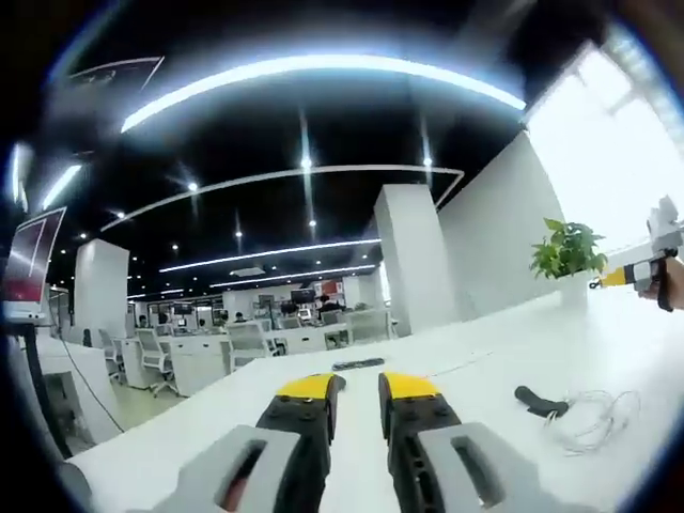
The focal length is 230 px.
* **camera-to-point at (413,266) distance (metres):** 2.8
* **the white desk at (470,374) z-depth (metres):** 0.4
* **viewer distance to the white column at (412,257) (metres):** 2.8
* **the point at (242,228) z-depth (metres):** 3.8
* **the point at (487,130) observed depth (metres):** 2.1
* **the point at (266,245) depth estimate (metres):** 4.6
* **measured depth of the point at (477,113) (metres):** 1.9
